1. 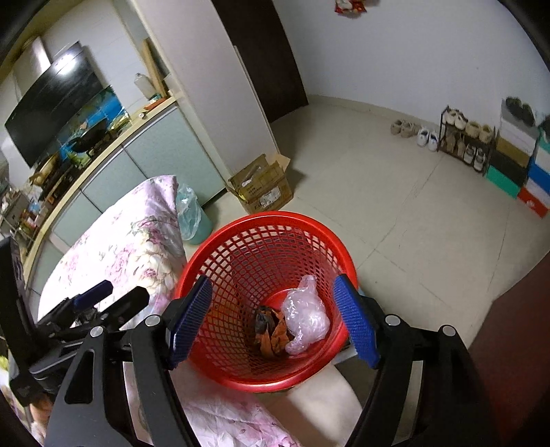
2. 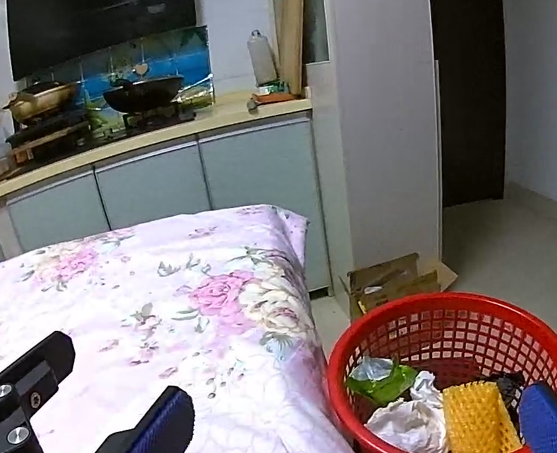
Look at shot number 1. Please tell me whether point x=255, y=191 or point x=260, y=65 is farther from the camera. point x=260, y=65
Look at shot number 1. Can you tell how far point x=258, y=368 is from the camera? 22.8 cm
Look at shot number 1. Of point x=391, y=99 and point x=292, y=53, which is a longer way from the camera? point x=292, y=53
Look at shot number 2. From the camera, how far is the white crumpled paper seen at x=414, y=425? 27.8 cm
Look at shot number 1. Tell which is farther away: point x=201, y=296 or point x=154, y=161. point x=154, y=161
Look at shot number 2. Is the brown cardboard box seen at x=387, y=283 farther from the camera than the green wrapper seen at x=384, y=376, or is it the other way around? the brown cardboard box
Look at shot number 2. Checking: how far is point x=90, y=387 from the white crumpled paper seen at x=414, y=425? 28.1 cm
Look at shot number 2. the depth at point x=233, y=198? 137.0 cm
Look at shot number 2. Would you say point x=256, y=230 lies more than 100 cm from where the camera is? no
